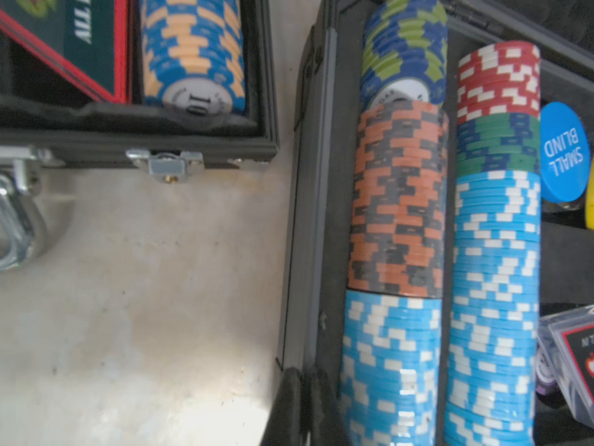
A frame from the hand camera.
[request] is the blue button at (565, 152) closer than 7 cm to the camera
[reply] No.
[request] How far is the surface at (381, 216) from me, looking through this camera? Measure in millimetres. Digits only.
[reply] 104
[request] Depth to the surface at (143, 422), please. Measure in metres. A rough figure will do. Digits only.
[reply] 0.11
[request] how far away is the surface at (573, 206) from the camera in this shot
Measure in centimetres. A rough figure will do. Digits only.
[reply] 17
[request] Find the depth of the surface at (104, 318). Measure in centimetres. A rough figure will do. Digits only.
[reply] 11
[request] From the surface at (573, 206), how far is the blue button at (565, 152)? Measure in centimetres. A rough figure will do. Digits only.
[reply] 3
